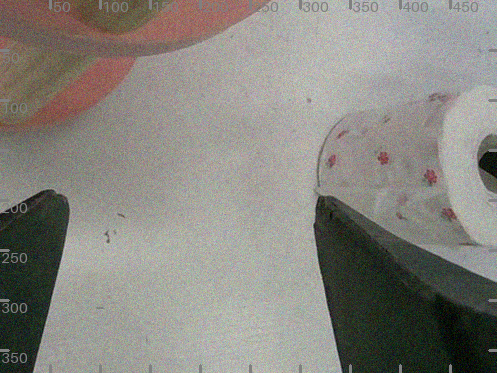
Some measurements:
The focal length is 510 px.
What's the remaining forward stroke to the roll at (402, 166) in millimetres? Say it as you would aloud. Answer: One hundred twenty-seven millimetres.
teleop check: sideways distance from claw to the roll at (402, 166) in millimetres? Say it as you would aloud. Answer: One hundred thirty-eight millimetres to the right.
